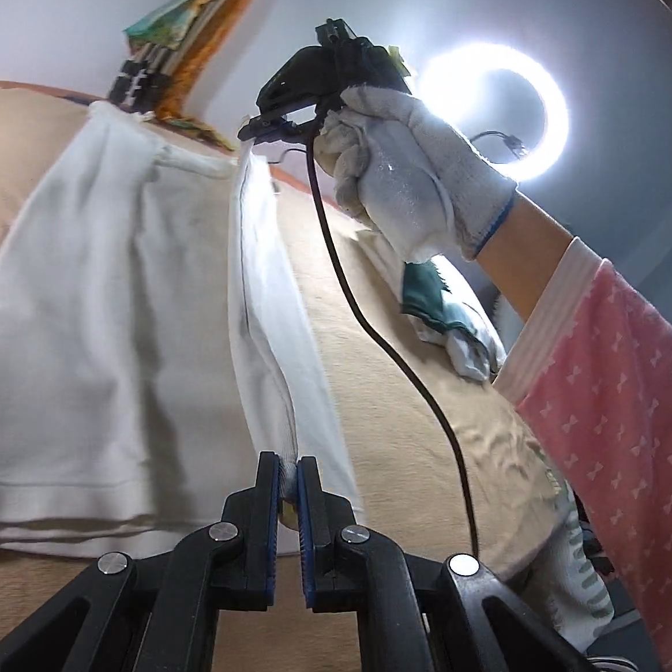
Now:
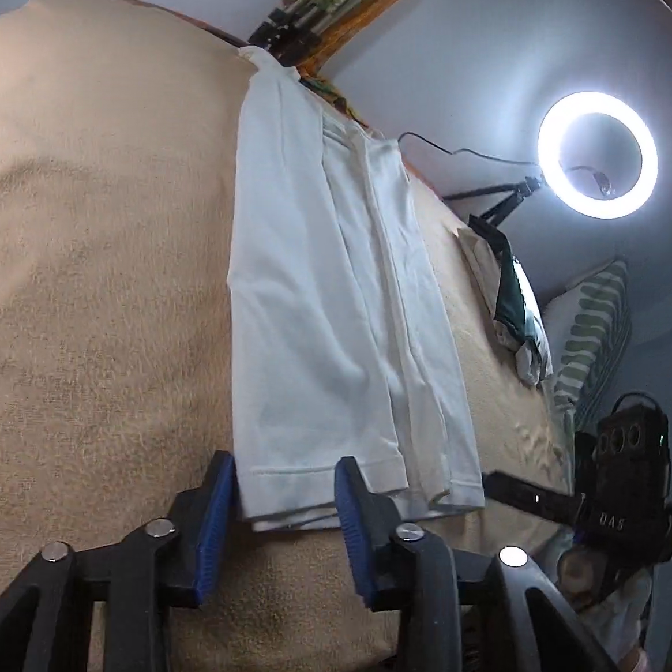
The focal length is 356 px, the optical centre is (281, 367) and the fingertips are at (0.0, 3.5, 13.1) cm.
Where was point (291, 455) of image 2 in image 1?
out of view
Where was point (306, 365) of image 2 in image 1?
[38, 379]
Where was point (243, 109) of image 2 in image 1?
[58, 160]
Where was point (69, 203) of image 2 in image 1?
out of view
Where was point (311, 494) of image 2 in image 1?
[4, 508]
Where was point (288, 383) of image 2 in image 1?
[2, 396]
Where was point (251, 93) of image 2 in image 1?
[73, 143]
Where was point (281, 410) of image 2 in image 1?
out of view
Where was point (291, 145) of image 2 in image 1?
[93, 177]
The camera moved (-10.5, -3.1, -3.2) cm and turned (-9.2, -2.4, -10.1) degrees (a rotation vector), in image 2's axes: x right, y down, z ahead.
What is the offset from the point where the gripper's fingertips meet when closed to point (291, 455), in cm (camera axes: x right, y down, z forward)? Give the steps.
In image 1: out of view, so can't triangulate
Estimated depth ≈ 13.0 cm
Right of the camera = (x − centre x) × depth / focal length = (291 − 281) × 13.0 / 356 = 0.4 cm
Down from the camera = (y − centre y) × depth / focal length = (455 − 367) × 13.0 / 356 = 3.2 cm
Offset = (right, down, depth) − fingertips = (0.4, 3.2, 13.0) − (0.0, 3.5, 13.1) = (0.4, -0.3, -0.1) cm
Between the fingers? yes
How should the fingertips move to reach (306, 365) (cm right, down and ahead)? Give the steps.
In image 1: (38, 379)
Lens distortion: too large to triangulate
Estimated depth ≈ 15.1 cm
Right of the camera = (x − centre x) × depth / focal length = (306 − 281) × 15.1 / 356 = 1.1 cm
Down from the camera = (y − centre y) × depth / focal length = (365 − 367) × 15.1 / 356 = -0.1 cm
Offset = (right, down, depth) − fingertips = (1.1, -0.1, 15.1) − (0.0, 3.5, 13.1) = (1.1, -3.6, 2.0) cm
Between the fingers? no
